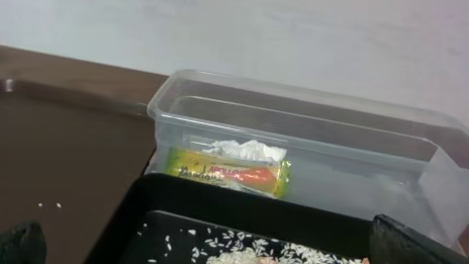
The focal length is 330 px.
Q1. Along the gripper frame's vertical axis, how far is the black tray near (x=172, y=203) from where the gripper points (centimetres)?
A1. The gripper's vertical error to the black tray near (x=172, y=203), expressed in its own frame, is 13.0 centimetres down.

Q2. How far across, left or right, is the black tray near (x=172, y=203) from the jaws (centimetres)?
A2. Measured sideways from the fingers, the position of the black tray near (x=172, y=203) is 2.8 centimetres to the left.

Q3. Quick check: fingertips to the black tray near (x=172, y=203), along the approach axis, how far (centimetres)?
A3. Along the tool axis, the black tray near (x=172, y=203) sits beyond the tool tip by 18.9 centimetres.

